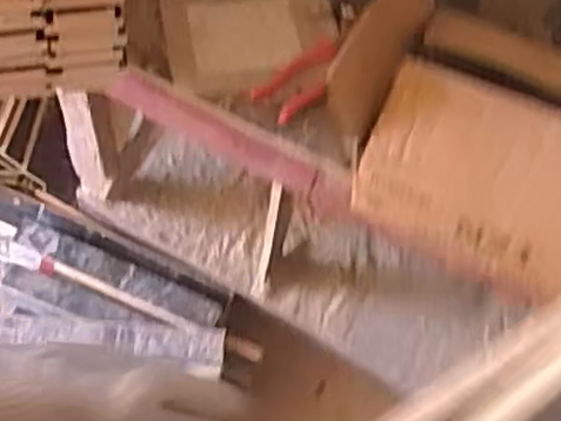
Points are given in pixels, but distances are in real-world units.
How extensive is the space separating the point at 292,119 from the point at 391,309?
1.608 ft

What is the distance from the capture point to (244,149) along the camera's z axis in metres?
0.983

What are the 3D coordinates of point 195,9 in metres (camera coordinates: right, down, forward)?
(-0.105, -0.250, 0.995)

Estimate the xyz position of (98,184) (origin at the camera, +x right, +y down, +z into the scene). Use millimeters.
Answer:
(-309, -45, 1353)

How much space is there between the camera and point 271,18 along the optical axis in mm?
997

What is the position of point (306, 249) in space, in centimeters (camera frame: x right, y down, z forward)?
(4.0, 6.4, 139.8)

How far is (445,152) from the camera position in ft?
2.585

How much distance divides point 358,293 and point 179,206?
0.330m

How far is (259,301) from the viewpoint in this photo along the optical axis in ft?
4.518

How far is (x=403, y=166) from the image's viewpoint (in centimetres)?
80.7

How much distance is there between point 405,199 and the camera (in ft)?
2.737

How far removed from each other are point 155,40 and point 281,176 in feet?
0.746

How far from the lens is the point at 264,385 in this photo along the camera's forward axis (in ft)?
4.431

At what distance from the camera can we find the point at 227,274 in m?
1.385

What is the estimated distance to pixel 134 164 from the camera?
1371 millimetres

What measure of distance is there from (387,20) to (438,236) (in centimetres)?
22.5
